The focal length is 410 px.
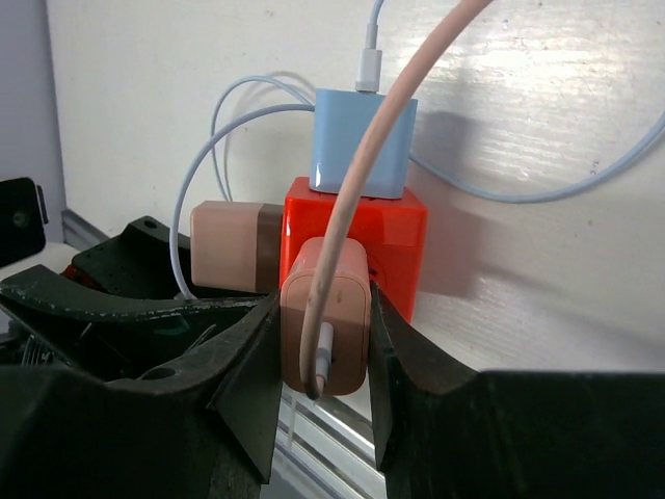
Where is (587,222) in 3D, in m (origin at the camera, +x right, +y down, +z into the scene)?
(0.100, -0.010, 0.163)

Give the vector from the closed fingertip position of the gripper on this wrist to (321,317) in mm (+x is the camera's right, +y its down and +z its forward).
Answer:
(0, 2, -32)

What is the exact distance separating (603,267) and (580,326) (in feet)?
0.090

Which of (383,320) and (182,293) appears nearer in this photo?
(383,320)

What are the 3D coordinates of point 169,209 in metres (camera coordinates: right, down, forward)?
(-0.162, -0.036, 0.386)

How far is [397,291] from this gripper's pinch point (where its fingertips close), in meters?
0.034

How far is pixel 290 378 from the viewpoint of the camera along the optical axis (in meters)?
0.131

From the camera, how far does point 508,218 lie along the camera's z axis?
183 mm

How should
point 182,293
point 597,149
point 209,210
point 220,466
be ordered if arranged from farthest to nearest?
point 182,293 > point 209,210 > point 597,149 > point 220,466

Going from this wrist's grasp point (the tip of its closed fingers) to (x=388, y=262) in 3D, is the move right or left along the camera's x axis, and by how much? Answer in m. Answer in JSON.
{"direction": "right", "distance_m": 0.024}

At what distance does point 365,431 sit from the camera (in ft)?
0.878

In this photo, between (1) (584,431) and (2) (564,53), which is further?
(2) (564,53)

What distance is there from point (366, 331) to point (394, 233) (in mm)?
47

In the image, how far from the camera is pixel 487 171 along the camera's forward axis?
0.185 metres

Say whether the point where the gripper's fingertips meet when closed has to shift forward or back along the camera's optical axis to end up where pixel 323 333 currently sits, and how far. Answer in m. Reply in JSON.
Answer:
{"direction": "back", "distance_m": 0.024}

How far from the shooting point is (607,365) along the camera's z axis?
16.7 centimetres

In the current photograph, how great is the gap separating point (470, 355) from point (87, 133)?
1.658 ft

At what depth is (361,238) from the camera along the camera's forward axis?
162 mm

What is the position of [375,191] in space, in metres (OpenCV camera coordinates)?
(0.014, -0.023, 0.165)

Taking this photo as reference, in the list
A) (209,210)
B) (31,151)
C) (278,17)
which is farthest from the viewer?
(31,151)

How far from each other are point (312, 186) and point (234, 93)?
0.166 m

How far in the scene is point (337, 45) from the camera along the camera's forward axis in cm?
22.8

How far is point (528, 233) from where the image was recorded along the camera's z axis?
0.179m

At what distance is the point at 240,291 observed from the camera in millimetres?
201

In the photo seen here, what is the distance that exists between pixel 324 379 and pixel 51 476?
0.285 feet

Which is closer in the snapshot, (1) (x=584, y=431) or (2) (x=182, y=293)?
(1) (x=584, y=431)
